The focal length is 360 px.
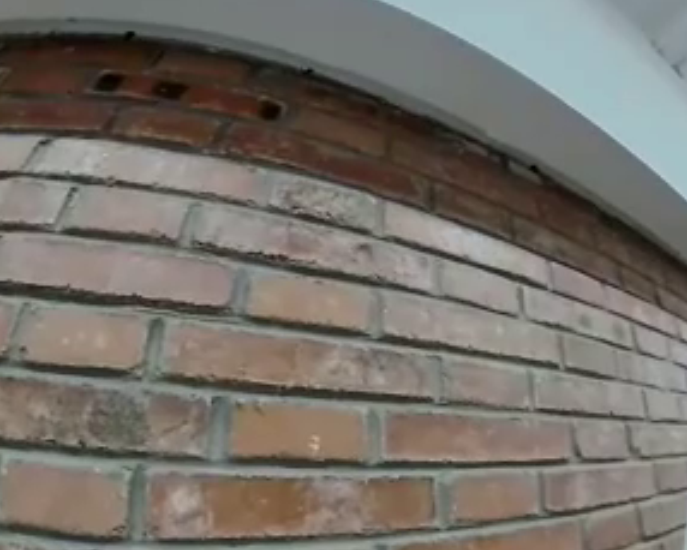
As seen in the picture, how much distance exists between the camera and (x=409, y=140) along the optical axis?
1.665 ft

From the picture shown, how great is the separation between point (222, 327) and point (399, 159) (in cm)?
30.0

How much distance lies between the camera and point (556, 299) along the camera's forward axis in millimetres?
445

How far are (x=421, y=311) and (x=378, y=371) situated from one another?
85mm

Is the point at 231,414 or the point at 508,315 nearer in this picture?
the point at 231,414

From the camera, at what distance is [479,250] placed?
44.4 cm

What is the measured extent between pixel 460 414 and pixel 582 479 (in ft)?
0.62

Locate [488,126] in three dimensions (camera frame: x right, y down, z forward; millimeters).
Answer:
(184, -217, 491)

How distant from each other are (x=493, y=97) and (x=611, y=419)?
0.46 metres

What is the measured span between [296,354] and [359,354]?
5.5 cm

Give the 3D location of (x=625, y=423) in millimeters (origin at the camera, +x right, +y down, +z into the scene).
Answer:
(385, 191, 369)

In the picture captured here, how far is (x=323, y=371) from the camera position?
1.042ft

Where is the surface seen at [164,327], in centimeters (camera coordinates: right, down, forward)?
(-14.7, 3.6, 31.0)

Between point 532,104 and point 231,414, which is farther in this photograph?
point 532,104

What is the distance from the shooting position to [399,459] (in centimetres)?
28.7

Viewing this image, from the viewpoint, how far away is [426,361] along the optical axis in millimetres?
345

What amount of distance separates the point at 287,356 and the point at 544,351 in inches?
11.78

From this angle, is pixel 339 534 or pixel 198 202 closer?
pixel 339 534

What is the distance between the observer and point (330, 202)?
0.42 meters

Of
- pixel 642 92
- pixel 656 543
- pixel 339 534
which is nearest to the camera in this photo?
pixel 339 534

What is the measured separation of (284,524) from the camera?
24.5 cm

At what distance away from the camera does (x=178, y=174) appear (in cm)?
39.1

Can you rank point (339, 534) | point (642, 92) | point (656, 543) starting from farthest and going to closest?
point (642, 92)
point (656, 543)
point (339, 534)
